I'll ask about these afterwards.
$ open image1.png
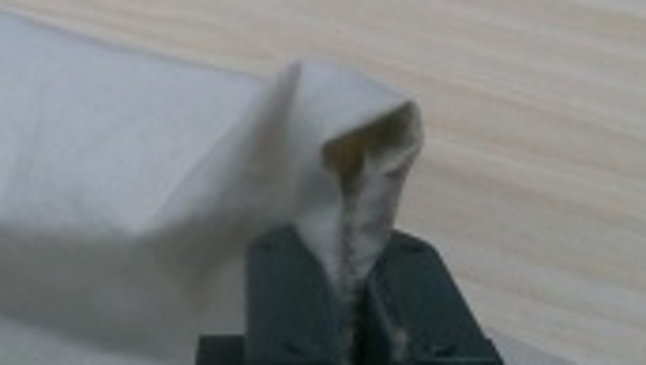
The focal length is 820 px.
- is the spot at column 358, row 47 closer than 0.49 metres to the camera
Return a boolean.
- true
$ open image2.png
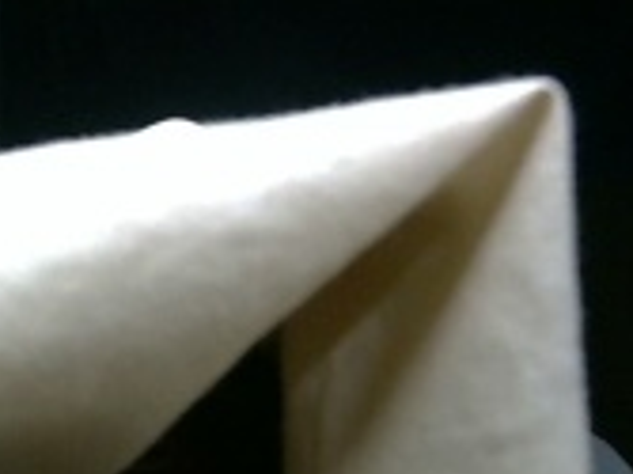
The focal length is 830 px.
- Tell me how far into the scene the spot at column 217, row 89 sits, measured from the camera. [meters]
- 1.154 metres
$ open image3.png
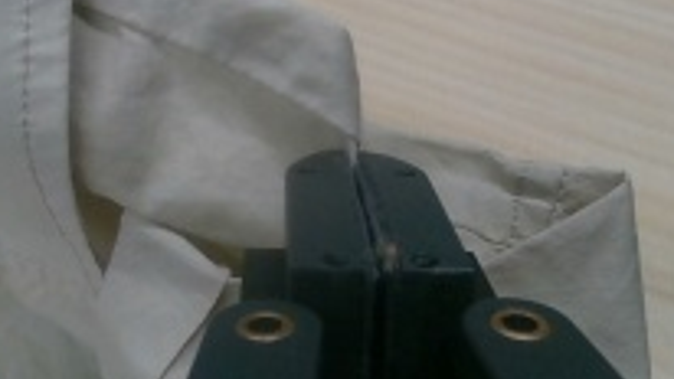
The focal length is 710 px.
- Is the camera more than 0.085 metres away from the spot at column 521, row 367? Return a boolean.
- false
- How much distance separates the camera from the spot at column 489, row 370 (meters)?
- 0.065 metres
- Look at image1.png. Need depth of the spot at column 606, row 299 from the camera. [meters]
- 0.221 metres
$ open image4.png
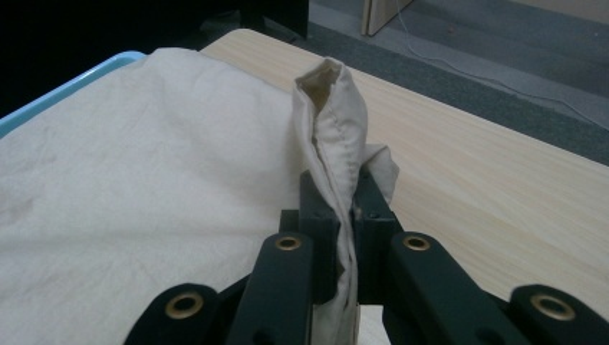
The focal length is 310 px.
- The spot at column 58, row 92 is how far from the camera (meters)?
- 0.270 metres
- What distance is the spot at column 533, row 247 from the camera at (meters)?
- 0.260 metres
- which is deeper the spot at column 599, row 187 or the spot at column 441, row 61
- the spot at column 441, row 61
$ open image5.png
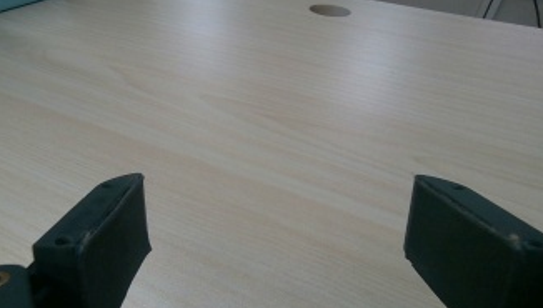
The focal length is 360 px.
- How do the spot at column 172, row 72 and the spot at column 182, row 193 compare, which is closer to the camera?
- the spot at column 182, row 193
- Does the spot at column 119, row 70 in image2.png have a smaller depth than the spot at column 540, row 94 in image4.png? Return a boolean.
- true
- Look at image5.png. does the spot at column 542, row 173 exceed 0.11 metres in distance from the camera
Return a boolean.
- true
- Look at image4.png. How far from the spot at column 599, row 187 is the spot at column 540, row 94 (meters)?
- 1.410 metres
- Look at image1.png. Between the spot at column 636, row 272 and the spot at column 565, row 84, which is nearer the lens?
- the spot at column 636, row 272
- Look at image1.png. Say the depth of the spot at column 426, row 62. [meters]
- 0.269 metres
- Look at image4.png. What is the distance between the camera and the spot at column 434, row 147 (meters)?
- 0.330 metres
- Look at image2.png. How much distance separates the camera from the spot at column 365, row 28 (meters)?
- 1.049 metres
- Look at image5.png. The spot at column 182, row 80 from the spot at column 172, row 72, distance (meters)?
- 0.017 metres
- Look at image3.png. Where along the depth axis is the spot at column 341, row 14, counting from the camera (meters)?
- 0.251 metres
